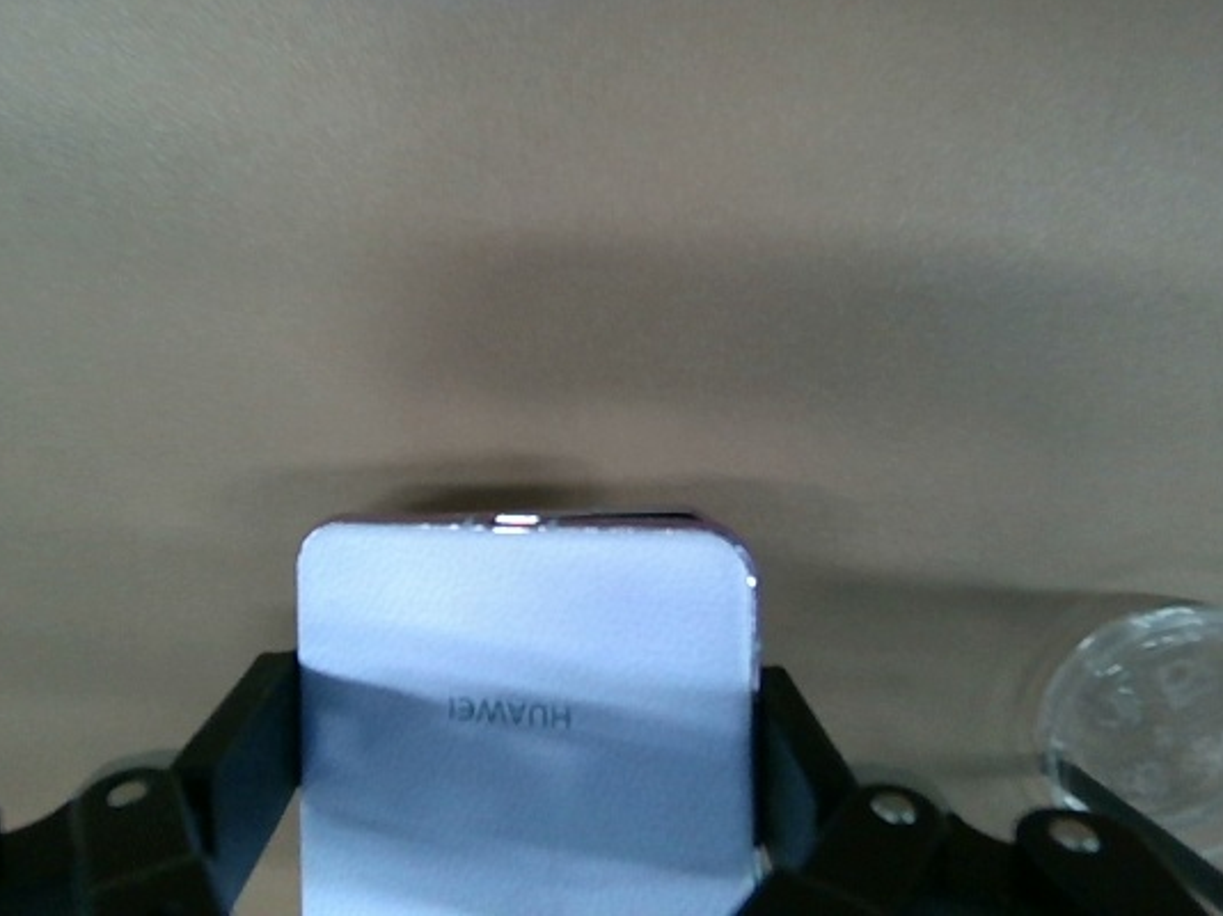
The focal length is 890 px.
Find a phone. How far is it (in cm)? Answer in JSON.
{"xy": [527, 685], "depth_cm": 13.5}
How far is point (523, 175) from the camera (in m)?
0.16
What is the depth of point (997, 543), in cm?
18.5
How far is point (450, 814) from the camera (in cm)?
13.7
